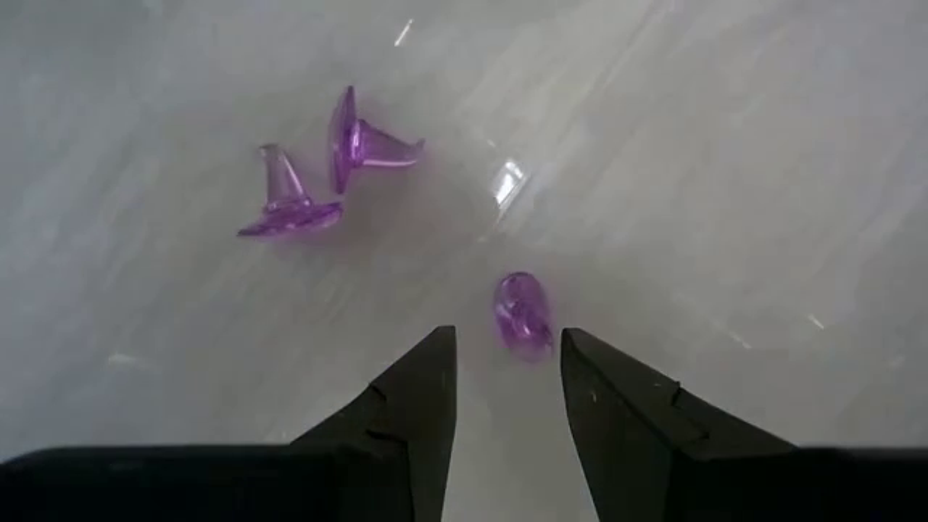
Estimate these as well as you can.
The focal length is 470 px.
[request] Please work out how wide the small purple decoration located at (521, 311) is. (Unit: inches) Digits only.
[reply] 0.6
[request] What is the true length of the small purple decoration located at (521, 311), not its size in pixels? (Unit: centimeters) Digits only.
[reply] 2.4
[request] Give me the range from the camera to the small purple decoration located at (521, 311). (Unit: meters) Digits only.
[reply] 0.127
